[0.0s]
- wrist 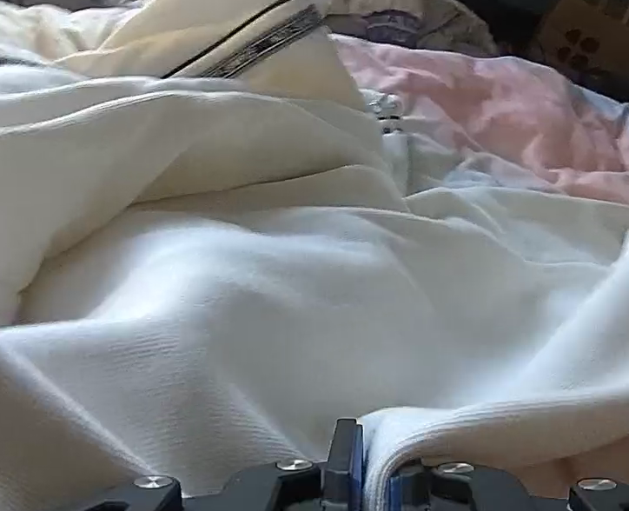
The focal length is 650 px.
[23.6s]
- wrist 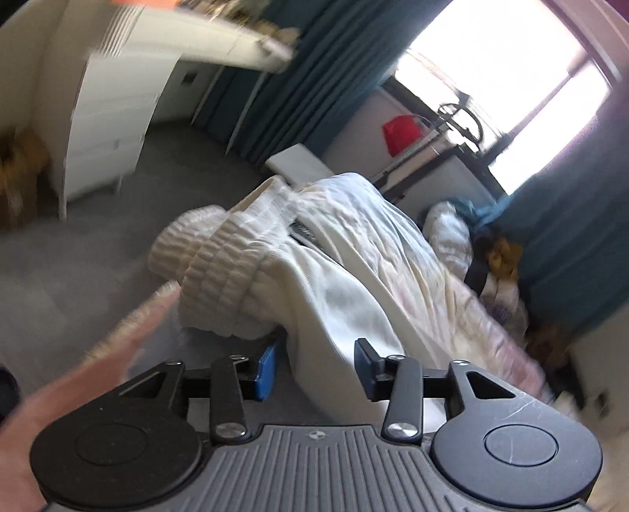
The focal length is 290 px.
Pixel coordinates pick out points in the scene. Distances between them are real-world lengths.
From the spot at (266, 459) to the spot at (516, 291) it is 151.5 cm.
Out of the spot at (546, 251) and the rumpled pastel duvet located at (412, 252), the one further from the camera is the spot at (546, 251).
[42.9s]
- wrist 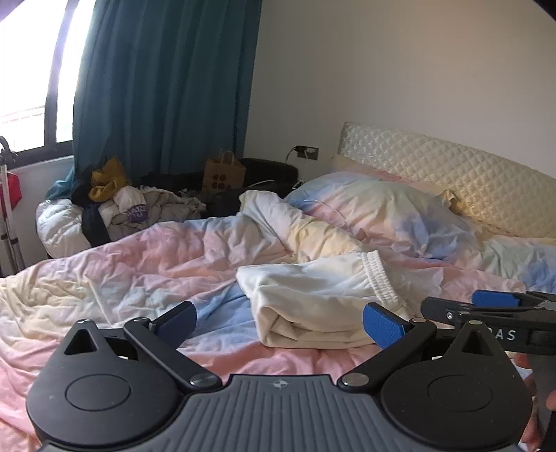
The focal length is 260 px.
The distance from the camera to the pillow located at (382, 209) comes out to 87.5 cm.
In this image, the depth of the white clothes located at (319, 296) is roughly 47.3 cm.
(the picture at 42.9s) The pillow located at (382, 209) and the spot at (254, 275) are 57.4 cm apart.
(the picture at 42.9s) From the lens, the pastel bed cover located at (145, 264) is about 61.0 cm away.
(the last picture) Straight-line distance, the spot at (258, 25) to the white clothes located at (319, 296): 242.9 cm.
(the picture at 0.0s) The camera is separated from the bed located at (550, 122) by 63.1 cm.
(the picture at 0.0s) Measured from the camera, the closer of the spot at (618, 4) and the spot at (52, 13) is the spot at (52, 13).
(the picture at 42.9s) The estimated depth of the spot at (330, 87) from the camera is 151.7 cm.
